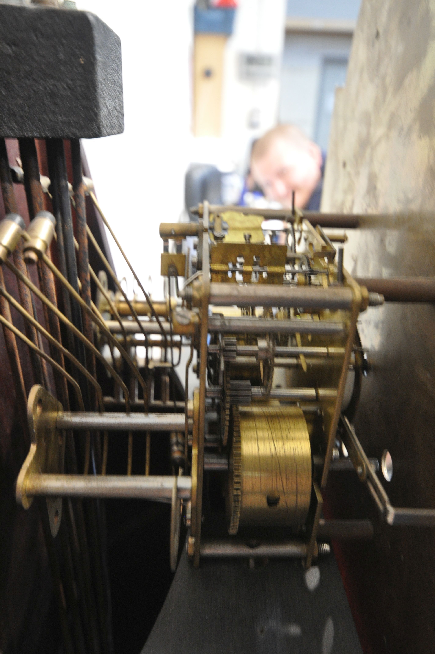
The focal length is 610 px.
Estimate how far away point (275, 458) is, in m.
0.329
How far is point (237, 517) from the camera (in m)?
0.336
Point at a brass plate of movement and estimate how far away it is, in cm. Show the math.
Pixel: (43, 450)
Endpoints: (41, 386), (53, 536)
Apparent size = sqrt((53 - 41)^2 + (536 - 386)^2) = 150 px
Actual size: about 8.1 cm
Distance = focal length * actual size / apparent size = 610 * 8.1 / 150 = 32.9 cm
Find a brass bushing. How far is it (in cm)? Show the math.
Pixel: (39, 236)
Endpoints: (28, 263), (48, 211)
Apparent size = sqrt((48 - 28)^2 + (263 - 211)^2) = 56 px
Actual size: about 2.7 cm
Distance = focal length * actual size / apparent size = 610 * 2.7 / 56 = 29.4 cm
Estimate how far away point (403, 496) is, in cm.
36.7
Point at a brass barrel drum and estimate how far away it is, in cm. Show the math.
Pixel: (268, 467)
Endpoints: (264, 524), (272, 407)
Apparent size = sqrt((272 - 264)^2 + (524 - 407)^2) = 117 px
Actual size: about 6.4 cm
Distance = focal length * actual size / apparent size = 610 * 6.4 / 117 = 33.4 cm
